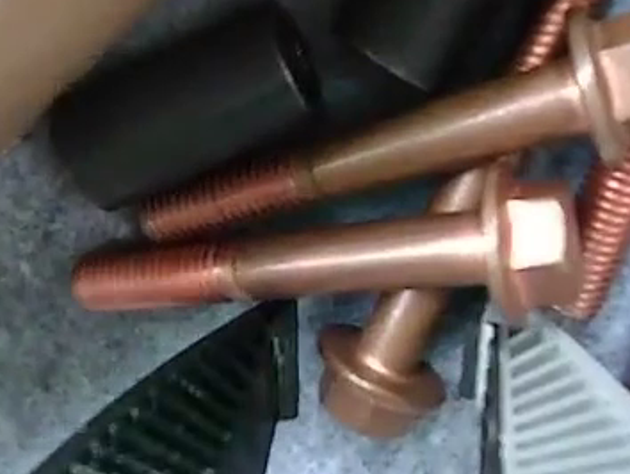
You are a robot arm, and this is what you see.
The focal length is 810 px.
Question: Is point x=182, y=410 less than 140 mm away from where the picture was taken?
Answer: yes

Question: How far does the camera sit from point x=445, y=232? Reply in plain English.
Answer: Its depth is about 100 mm.

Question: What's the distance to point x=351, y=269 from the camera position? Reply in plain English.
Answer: Close to 105 mm.

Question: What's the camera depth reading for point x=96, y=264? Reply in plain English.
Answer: Depth: 120 mm.

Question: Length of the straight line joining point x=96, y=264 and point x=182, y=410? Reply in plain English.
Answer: About 32 mm.

